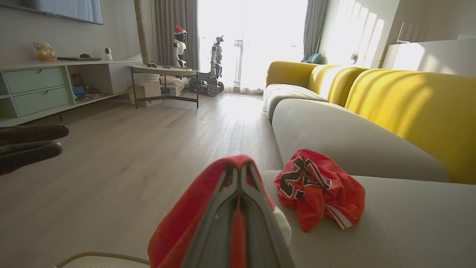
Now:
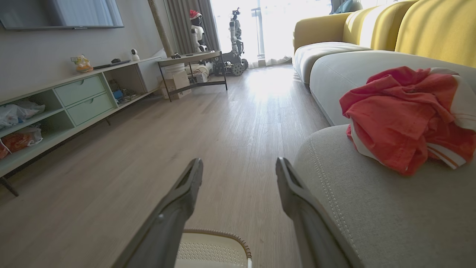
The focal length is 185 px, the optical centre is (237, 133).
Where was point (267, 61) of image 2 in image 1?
[242, 89]
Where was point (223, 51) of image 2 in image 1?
[201, 71]
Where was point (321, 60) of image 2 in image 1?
[284, 102]
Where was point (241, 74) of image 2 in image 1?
[215, 95]
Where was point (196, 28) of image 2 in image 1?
[179, 43]
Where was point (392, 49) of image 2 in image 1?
[343, 105]
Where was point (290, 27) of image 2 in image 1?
[266, 64]
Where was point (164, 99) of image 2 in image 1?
[130, 104]
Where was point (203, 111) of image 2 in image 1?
[167, 126]
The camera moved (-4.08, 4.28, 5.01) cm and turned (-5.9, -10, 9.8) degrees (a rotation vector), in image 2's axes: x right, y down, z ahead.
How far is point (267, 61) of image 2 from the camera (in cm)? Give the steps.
Same point in image 1: (242, 89)
Lens distortion: small
Without the rotation = (242, 89) rotated by (5.9, 10, -9.8) degrees = (266, 64)
Shift in y = 64 - 61 = 3 px, too small to triangulate
Estimated depth ≈ 368.8 cm
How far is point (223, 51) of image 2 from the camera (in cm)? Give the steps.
Same point in image 1: (201, 71)
Lens distortion: small
Without the rotation = (201, 71) rotated by (5.9, 10, -9.8) degrees = (221, 55)
Shift in y = 55 - 51 = 4 px, too small to triangulate
Estimated depth ≈ 361.2 cm
